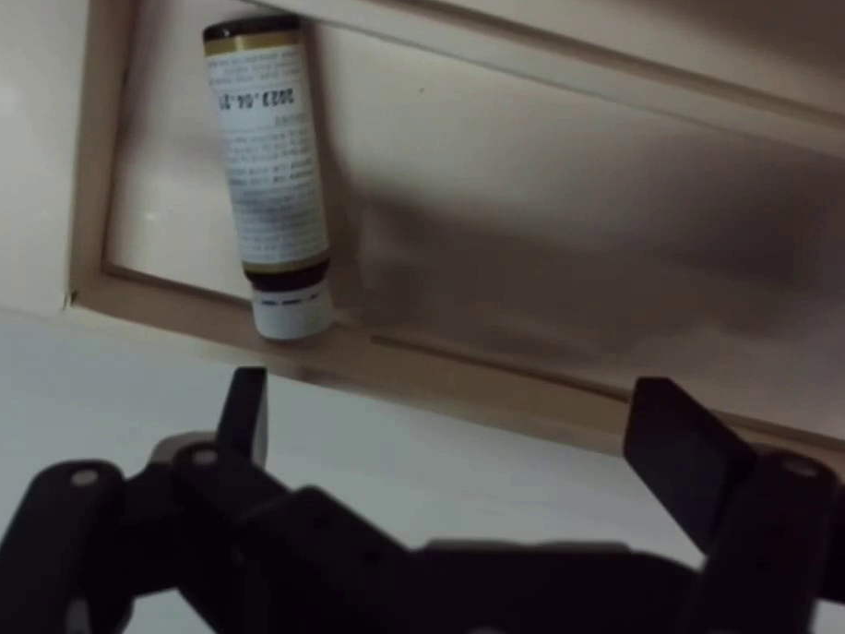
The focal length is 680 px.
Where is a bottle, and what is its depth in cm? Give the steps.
Pixel: (257, 65)
Edge pixels: (229, 184), (319, 172)
Span in pixels = sqrt((319 - 229)**2 + (184 - 172)**2) = 91 px
Actual span ~ 2.2 cm
Distance = focal length * actual span / span in pixels = 680 * 2.2 / 91 = 16.4 cm
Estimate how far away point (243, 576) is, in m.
0.098
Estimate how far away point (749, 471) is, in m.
0.119
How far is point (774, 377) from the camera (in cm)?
19.8
